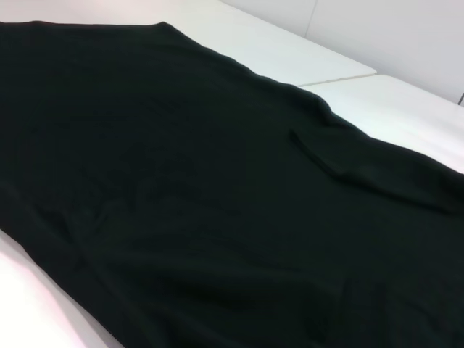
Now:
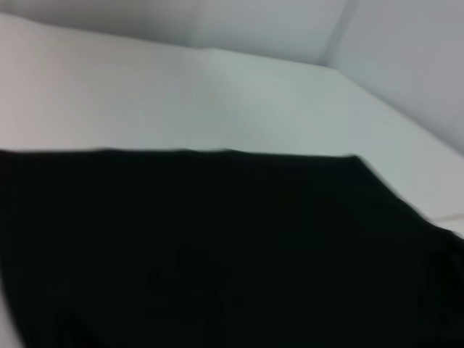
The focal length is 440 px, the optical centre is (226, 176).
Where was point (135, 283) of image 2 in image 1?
[26, 136]
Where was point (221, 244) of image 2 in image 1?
[104, 110]
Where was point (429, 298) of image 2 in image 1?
[289, 129]
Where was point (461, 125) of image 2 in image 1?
[319, 21]
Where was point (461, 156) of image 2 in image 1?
[323, 47]
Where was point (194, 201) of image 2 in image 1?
[74, 85]
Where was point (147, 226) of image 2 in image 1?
[31, 103]
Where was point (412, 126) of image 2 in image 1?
[280, 29]
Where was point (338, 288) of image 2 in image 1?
[213, 129]
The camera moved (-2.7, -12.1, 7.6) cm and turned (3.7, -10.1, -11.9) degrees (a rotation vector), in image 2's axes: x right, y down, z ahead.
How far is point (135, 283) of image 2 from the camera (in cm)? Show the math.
Same point in image 1: (26, 136)
Lens distortion: small
With the camera's turn undone = (26, 136) rotated by (-3.7, 10.1, 11.9) degrees = (123, 136)
Shift in y = 136 - 283 = -147 px
Pixels from centre = 136 - 176 = -40 px
Depth = (focal length · move down - pixels from centre · move ahead) / shift = (440 · (-12.1) - (-40) · 7.6) / (-147) = (-5324 - (-304)) / (-147) = -5020 / (-147) = 34.1 cm
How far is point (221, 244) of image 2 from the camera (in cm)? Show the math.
Same point in image 1: (104, 110)
Lens distortion: small
With the camera's turn undone = (104, 110) rotated by (-3.7, 10.1, 11.9) degrees = (197, 125)
Shift in y = 125 - 244 = -119 px
Pixels from centre = 125 - 176 = -51 px
Depth = (focal length · move down - pixels from centre · move ahead) / shift = (440 · (-12.1) - (-51) · 7.6) / (-119) = (-5324 - (-387.6)) / (-119) = -4936.4 / (-119) = 41.5 cm
